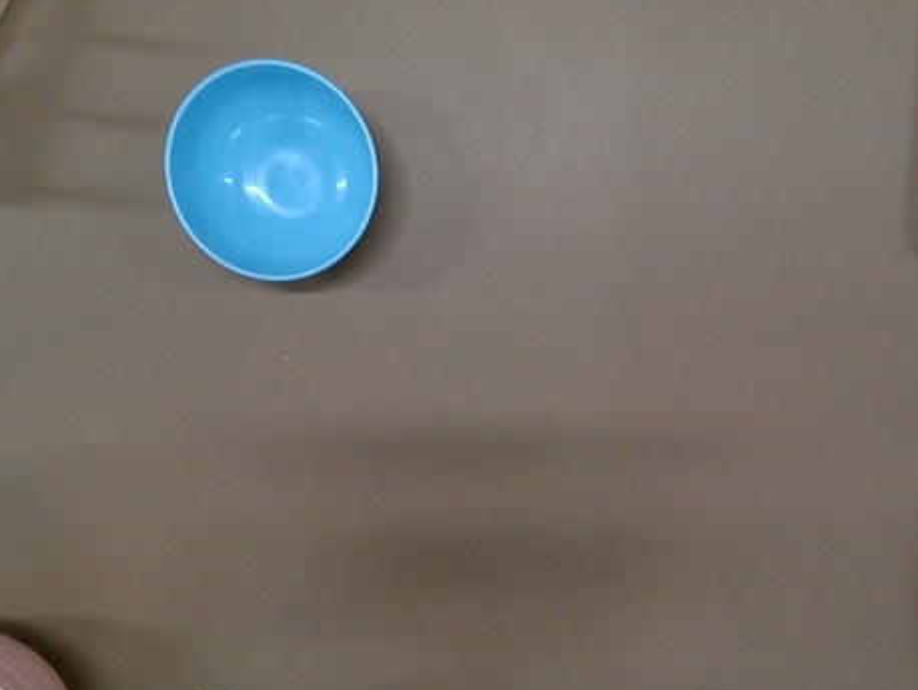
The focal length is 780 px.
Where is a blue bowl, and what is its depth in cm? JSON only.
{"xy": [269, 149], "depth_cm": 52.8}
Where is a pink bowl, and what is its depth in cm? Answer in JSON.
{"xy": [21, 676], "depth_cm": 56.1}
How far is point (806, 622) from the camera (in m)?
0.615
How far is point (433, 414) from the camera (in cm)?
57.8
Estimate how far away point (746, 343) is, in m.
0.569
